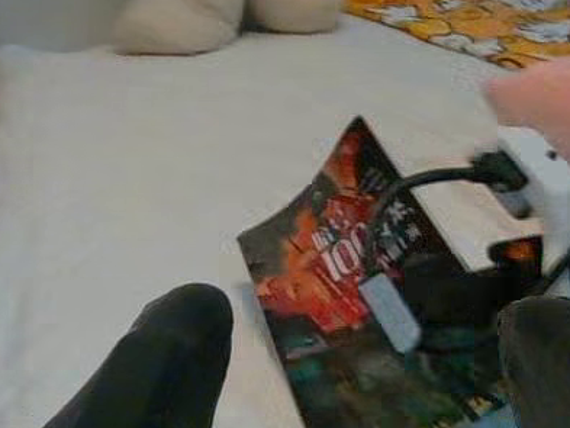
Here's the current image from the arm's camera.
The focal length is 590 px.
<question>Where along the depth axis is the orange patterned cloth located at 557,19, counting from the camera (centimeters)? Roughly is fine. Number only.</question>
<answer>125</answer>
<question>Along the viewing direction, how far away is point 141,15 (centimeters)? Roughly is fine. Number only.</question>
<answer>108</answer>
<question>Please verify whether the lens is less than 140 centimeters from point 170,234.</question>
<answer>yes</answer>
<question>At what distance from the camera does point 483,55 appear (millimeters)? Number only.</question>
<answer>1042</answer>
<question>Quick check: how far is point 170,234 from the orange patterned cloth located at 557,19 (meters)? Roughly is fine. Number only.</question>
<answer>1.07</answer>
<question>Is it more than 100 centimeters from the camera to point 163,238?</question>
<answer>no</answer>
